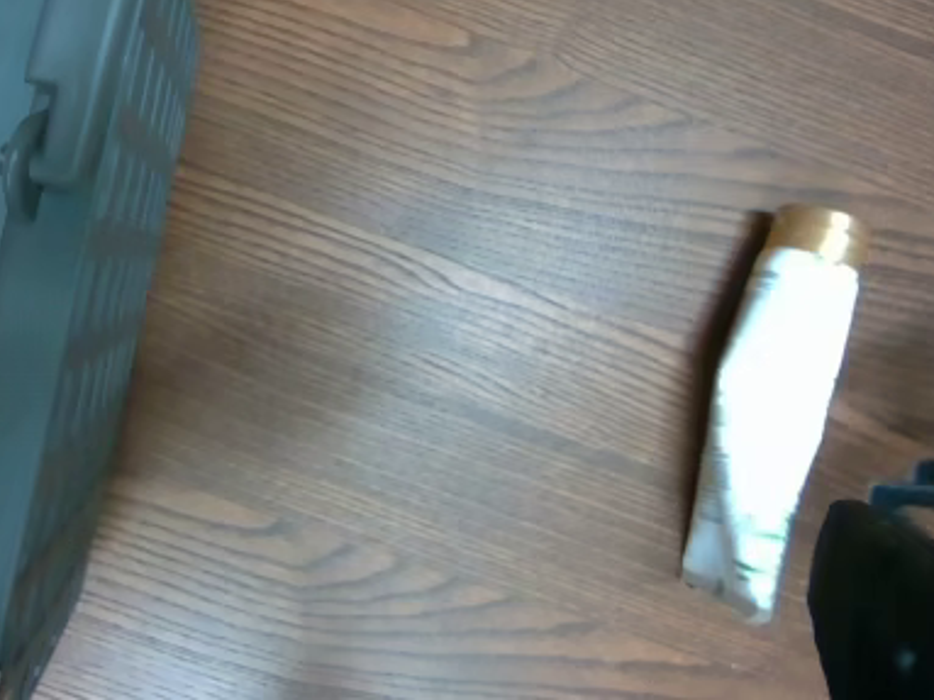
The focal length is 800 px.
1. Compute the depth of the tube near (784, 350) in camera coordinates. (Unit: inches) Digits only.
16.1
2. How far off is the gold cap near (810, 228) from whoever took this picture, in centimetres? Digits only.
42.5
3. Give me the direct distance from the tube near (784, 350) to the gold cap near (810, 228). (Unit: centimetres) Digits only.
7.0
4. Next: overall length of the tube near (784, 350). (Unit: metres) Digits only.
0.216
